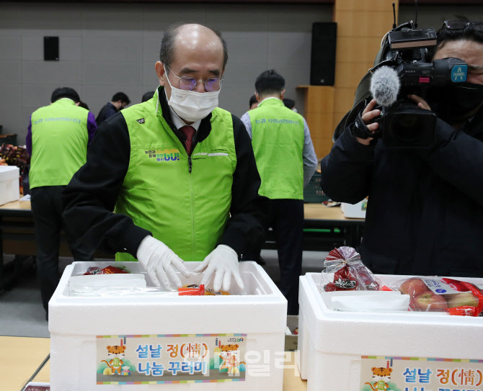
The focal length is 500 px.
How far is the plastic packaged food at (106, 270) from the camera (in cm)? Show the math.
Opposite edges: (83, 273), (128, 272)
True size ≈ 10.4 cm
Size in the image = √((128 − 83)² + (273 − 272)²) = 45 px
Depth = focal length × true size / size in the image = 500 × 10.4 / 45 = 115.6 cm
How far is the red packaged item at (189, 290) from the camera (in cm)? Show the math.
Opposite edges: (178, 290), (205, 289)
True size ≈ 5.3 cm
Size in the image = √((205 − 178)² + (290 − 289)²) = 27 px
Depth = focal length × true size / size in the image = 500 × 5.3 / 27 = 98.1 cm
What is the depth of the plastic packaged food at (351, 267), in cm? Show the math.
Opposite edges: (322, 285), (379, 285)
True size ≈ 12.0 cm
Size in the image = 379 − 322 = 57 px
Depth = focal length × true size / size in the image = 500 × 12.0 / 57 = 105.3 cm
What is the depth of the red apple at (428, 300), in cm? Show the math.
Opposite edges: (410, 302), (446, 303)
True size ≈ 7.0 cm
Size in the image = √((446 − 410)² + (303 − 302)²) = 36 px
Depth = focal length × true size / size in the image = 500 × 7.0 / 36 = 97.2 cm
